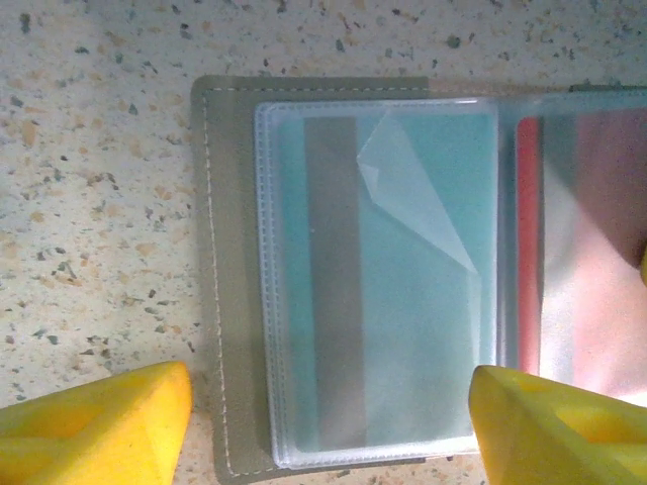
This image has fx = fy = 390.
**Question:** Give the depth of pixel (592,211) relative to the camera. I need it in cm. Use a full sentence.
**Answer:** Pixel (592,211) appears at a camera distance of 10.5 centimetres.

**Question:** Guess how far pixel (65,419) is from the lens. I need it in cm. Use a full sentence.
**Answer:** The estimated depth of pixel (65,419) from the camera is 7.1 centimetres.

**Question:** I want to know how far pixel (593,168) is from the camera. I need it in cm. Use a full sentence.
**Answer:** Pixel (593,168) has a depth from the camera of 10.4 centimetres.

